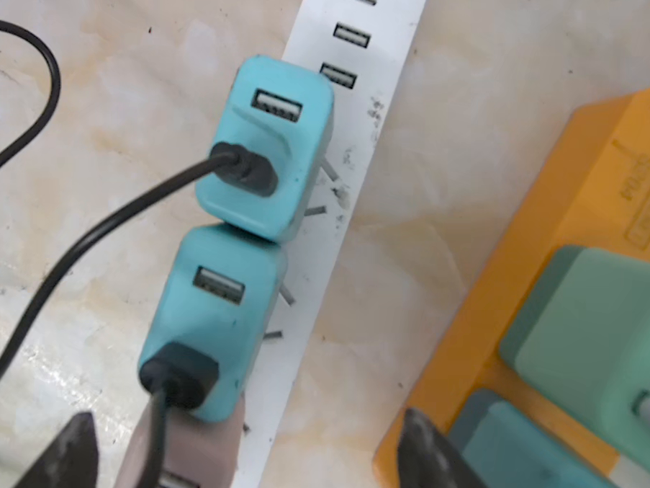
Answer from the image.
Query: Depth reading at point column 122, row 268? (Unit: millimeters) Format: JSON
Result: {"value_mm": 181}
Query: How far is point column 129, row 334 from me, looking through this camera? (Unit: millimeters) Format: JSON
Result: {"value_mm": 183}
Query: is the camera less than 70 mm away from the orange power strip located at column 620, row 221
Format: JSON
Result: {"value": false}
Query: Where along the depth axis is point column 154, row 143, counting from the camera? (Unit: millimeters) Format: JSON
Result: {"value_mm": 180}
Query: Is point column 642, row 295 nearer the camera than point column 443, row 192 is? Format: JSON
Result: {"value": true}
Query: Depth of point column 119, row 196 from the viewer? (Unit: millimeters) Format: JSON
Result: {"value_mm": 179}
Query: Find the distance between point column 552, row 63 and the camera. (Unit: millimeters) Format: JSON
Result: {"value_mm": 200}
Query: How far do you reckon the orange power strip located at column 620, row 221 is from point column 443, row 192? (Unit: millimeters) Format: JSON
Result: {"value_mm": 55}
